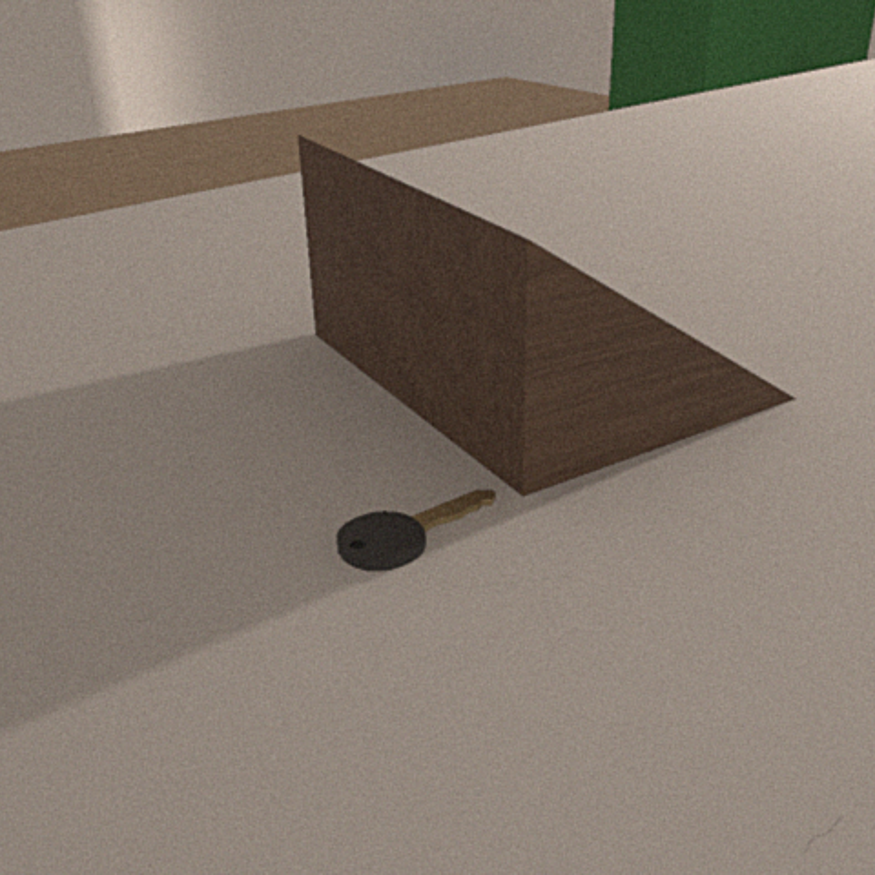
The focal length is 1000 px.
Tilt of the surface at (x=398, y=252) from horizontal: 90°
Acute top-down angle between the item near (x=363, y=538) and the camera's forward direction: 65°
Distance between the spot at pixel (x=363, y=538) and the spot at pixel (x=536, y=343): 2.5 inches
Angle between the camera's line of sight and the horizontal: 29°
